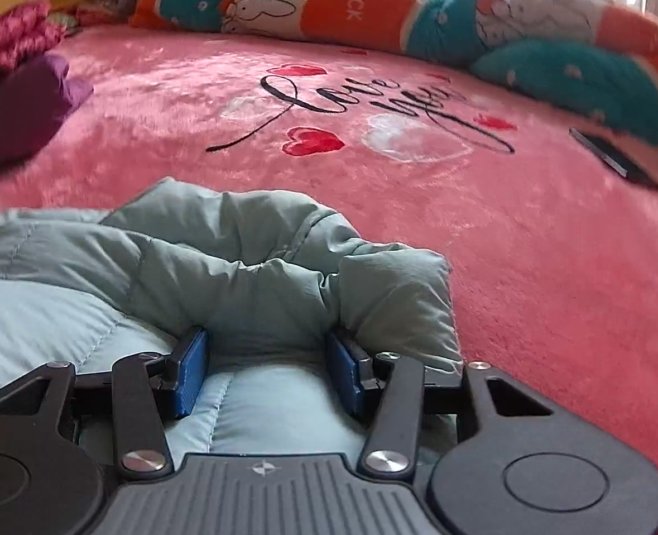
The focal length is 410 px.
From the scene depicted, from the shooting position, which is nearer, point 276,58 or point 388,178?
point 388,178

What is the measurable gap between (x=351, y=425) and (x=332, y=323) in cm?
3.5

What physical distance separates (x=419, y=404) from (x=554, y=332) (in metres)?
0.093

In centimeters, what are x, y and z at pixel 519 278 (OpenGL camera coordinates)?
(8.2, -0.6, -16.5)

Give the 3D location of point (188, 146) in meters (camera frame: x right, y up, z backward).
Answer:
(-0.091, 0.080, -0.252)

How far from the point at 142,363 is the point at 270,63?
1.525 feet

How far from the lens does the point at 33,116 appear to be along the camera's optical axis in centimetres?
23.7

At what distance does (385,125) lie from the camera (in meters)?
0.297

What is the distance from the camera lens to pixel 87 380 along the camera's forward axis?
7.6cm

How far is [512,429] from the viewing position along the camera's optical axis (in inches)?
2.58

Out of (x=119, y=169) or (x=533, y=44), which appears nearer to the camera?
(x=119, y=169)

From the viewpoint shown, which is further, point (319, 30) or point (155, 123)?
point (319, 30)

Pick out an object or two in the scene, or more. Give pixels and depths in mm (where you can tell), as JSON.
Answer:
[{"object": "pale grey-green puffer jacket", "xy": [96, 267], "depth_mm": 121}, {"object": "phone", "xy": [615, 158]}]

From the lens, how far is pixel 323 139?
0.865 ft

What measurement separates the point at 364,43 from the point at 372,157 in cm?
54.0

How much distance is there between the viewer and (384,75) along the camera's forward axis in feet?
1.490

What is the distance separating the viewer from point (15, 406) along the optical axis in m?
0.062

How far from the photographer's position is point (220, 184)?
214 mm
